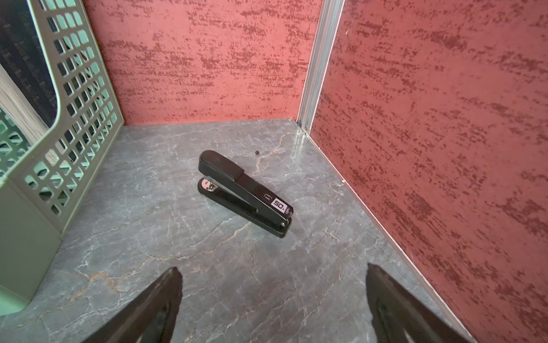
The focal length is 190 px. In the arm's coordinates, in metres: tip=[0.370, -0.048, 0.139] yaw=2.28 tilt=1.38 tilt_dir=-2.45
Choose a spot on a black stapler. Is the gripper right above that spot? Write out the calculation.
Black stapler: pixel (244, 193)
Where the gripper would land: below the image
Gap right in the image ≈ -0.029 m
Gap up in the image ≈ 0.137 m
Image right, in the arm's axes = (cos(yaw), sin(yaw)) = (cos(2.28), sin(2.28)) = (-0.651, 0.759)
Image up, in the arm's axes = (-sin(yaw), cos(yaw)) = (-0.759, -0.651)
Move = gap right * image right + gap up * image up = -0.029 * (-0.651, 0.759) + 0.137 * (-0.759, -0.651) = (-0.085, -0.111) m
New position = tip + move = (0.370, -0.048) + (-0.085, -0.111) = (0.285, -0.159) m
Distance to move = sqrt((-0.085)^2 + (-0.111)^2) = 0.140 m
Lined up (within 0.02 m)? 0.140 >= 0.02, so no
